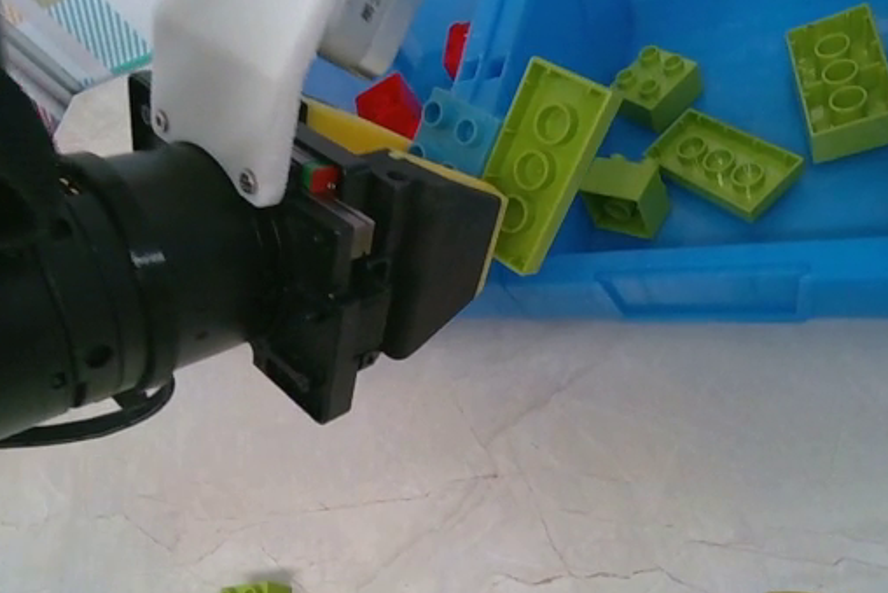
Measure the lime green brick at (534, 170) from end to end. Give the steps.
True span ~ 6.3 cm
Opposite edges: (496, 255), (577, 77)
Span in the image = sqrt((577 - 496)**2 + (255 - 77)**2) = 196 px
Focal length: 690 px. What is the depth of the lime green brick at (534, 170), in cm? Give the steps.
Distance from the camera = focal length * true span / span in the image = 690 * 6.3 / 196 = 22.2 cm
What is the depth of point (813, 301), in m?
0.246
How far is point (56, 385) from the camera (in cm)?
14.5
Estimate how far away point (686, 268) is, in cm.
25.4
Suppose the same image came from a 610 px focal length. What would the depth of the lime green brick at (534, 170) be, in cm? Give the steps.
Distance from the camera = focal length * true span / span in the image = 610 * 6.3 / 196 = 19.6 cm
